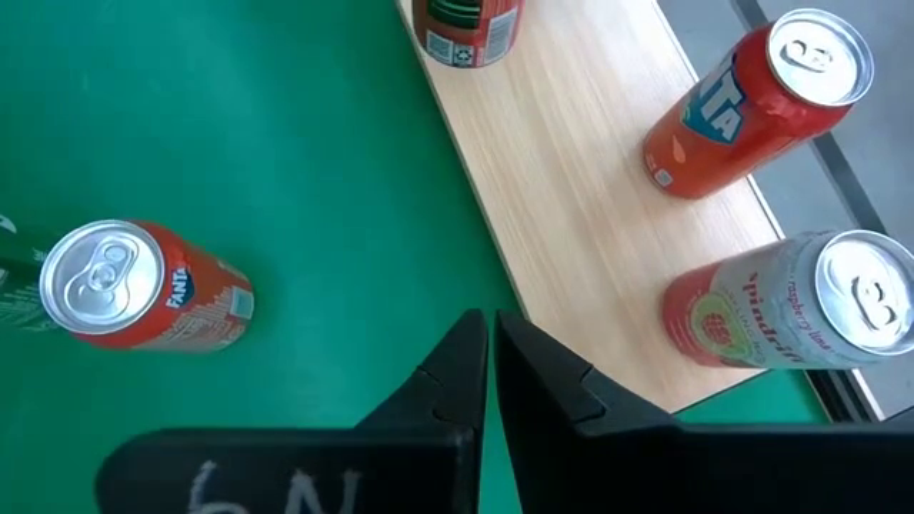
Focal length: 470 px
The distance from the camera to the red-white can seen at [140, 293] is 21.6 cm.
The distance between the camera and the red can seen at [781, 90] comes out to 22.1 cm.
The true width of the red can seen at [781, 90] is 6.0 cm.
